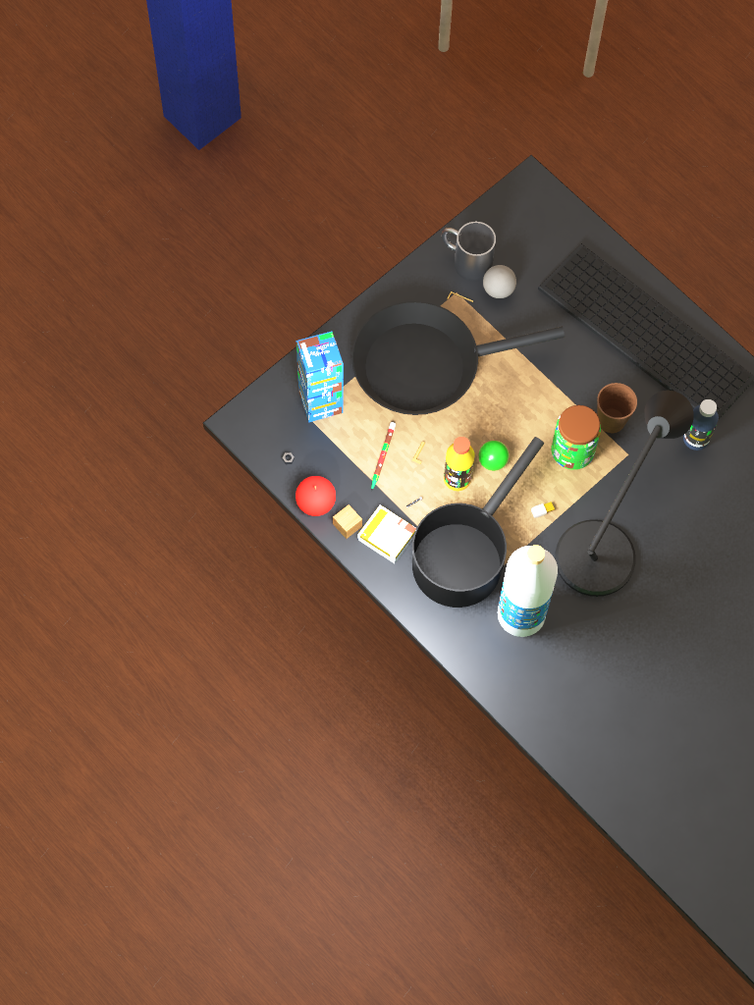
Relative to the camera, the jar at column 575, row 437 sits at a depth of 375 centimeters.
Relative to the camera, the box at column 320, row 376 sits at a depth of 373 centimeters.
distance from the point at column 621, row 571 to the cube at column 348, row 521 is roughly 51 centimeters
The mug at column 472, row 249 sits 404 centimeters from the camera.
Along the camera's viewing axis, the cube at column 348, row 521 is 378 centimeters out.
The point at column 471, row 363 sits 391 centimeters from the camera.
The distance from the camera to the point at column 453, row 852 is 454 centimeters.
